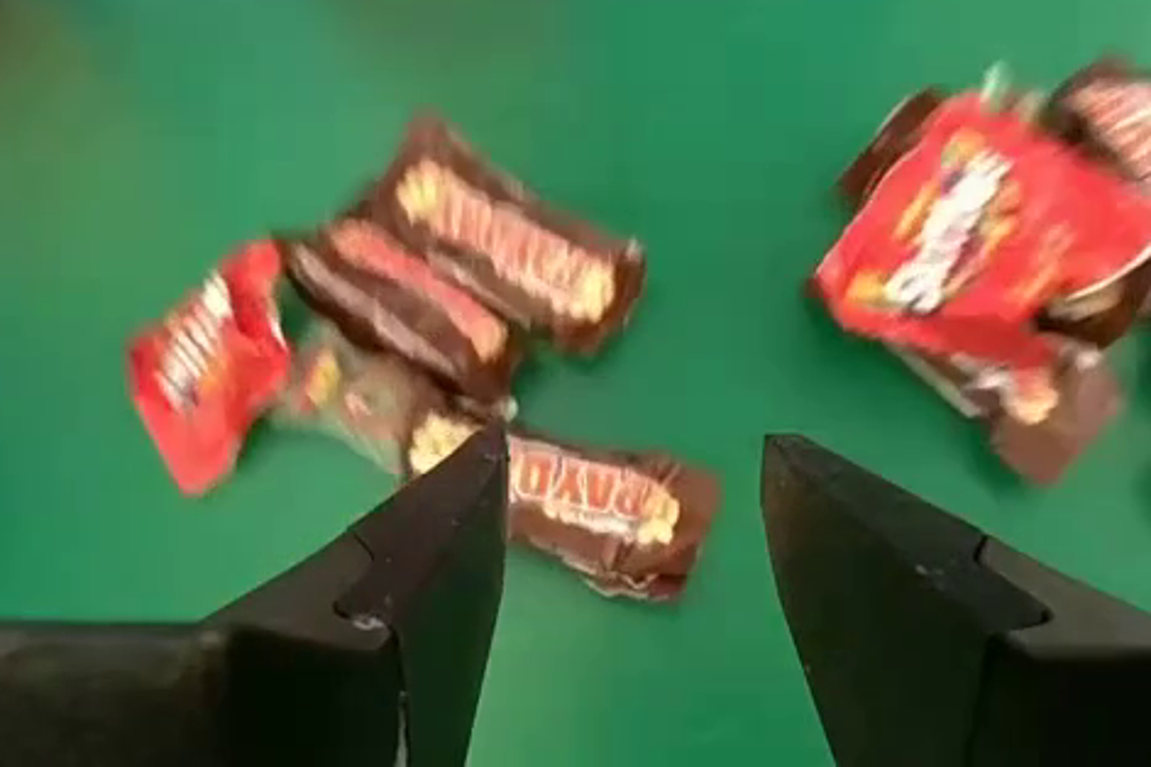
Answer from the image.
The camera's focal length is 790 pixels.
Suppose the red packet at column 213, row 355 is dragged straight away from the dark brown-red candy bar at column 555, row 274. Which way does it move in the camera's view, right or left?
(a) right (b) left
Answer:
(b) left
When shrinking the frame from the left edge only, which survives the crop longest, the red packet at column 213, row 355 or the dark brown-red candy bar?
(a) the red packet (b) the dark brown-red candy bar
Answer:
(b) the dark brown-red candy bar
